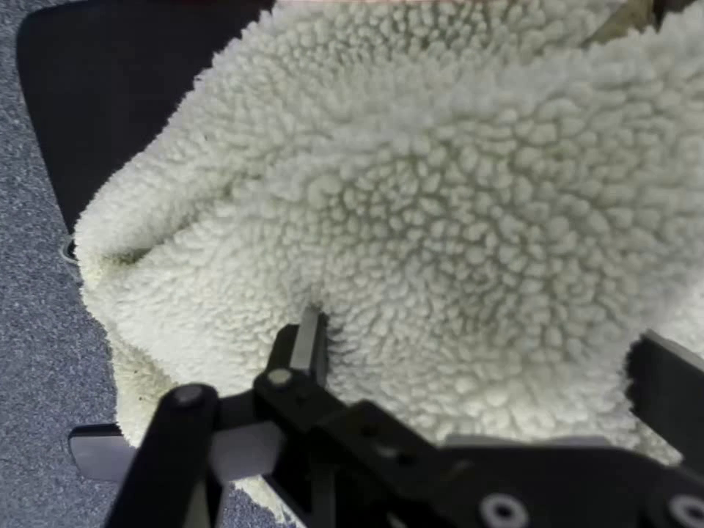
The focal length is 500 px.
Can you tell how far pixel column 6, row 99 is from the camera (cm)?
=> 117 cm.
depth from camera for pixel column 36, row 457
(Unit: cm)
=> 163 cm.
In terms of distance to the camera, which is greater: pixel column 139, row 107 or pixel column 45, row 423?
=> Pixel column 45, row 423.
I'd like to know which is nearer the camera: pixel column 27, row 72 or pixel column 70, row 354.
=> Pixel column 27, row 72.
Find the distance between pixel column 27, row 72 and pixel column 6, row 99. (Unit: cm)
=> 65 cm.
